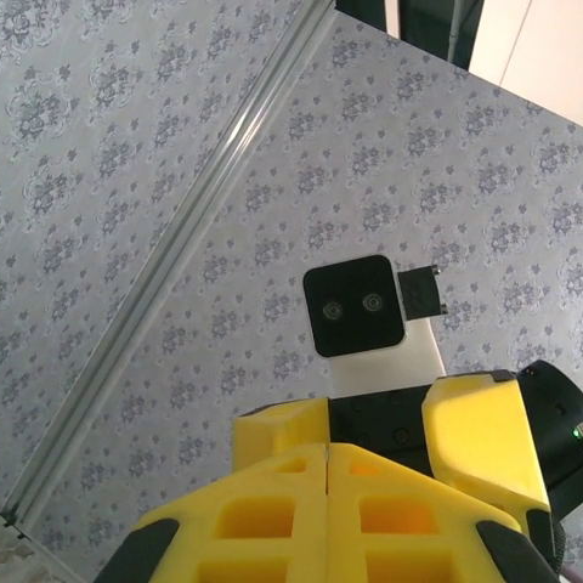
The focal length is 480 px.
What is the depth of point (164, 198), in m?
0.68
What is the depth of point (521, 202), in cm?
67.1
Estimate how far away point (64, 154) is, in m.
0.48
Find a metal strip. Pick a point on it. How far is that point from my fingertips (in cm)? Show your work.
Where the fingertips would meet: pixel (325, 471), depth ≈ 9.3 cm
Metal strip: pixel (315, 17), depth ≈ 72.4 cm
Ahead = object depth − fingertip depth = 72.4 − 9.3 = 63.1 cm
Right of the fingertips ≈ -0.8 cm
Down from the fingertips ≈ -45.6 cm
Straight-line distance = √(ahead² + right² + down²) = √(63.1² + (-0.8)² + (-45.6)²) = 77.9 cm
